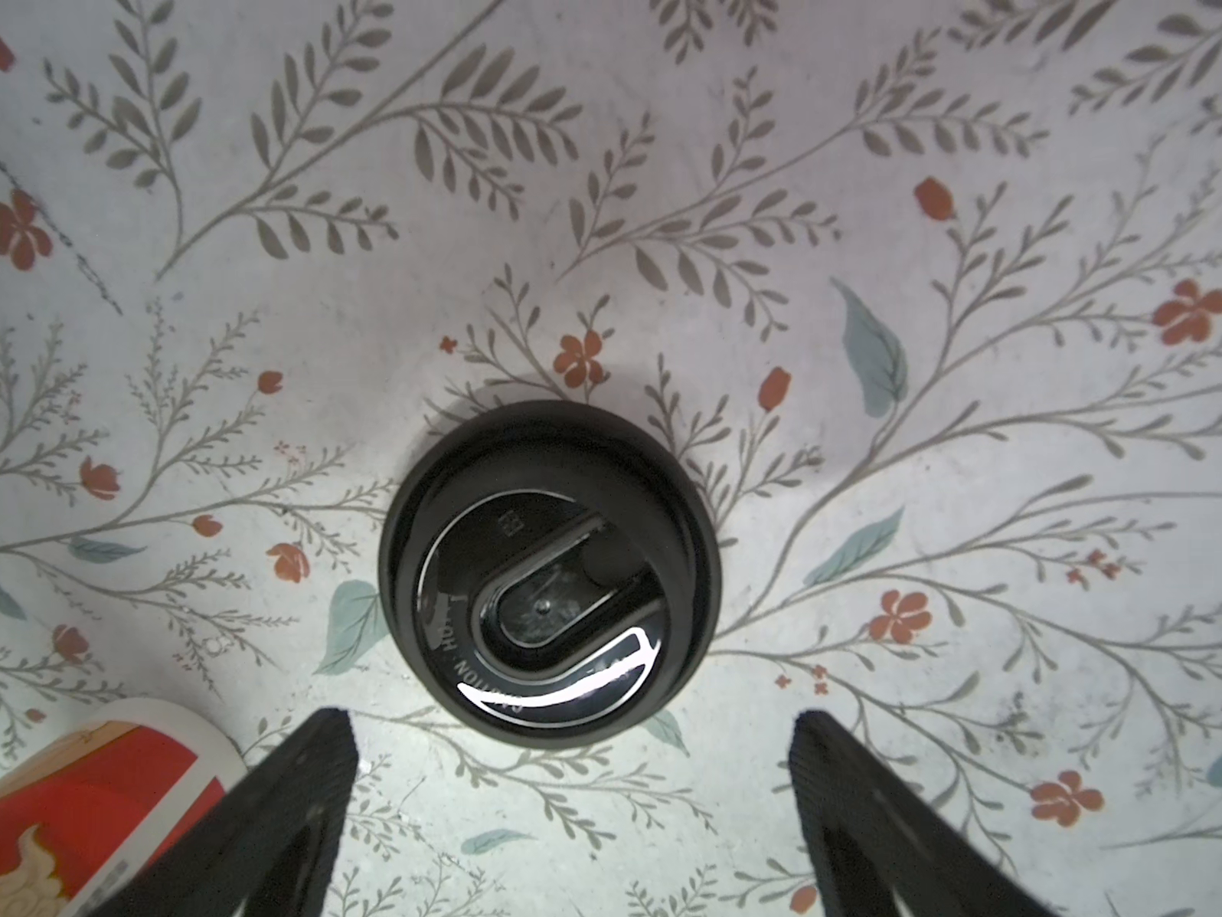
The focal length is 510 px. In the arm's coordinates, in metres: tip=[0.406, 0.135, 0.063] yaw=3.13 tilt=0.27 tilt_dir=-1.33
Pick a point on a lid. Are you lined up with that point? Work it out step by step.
Lid: at (550, 573)
Spot straight below the gripper: (583, 644)
Gap right in the picture ≈ -0.009 m
Gap up in the picture ≈ 0.017 m
Picture right, in the arm's axes = (cos(yaw), sin(yaw)) = (cos(3.13), sin(3.13)) = (-1.000, 0.012)
Picture up, in the arm's axes = (-sin(yaw), cos(yaw)) = (-0.012, -1.000)
Move = gap right × picture right + gap up × picture up = -0.009 × (-1.000, 0.012) + 0.017 × (-0.012, -1.000) = (0.009, -0.017) m
New position = tip + move = (0.406, 0.135) + (0.009, -0.017) = (0.415, 0.118) m
Distance to move = √(0.009² + (-0.017)²) = 0.019 m
Lined up (within 0.02 m)? 0.019 < 0.02, so yes
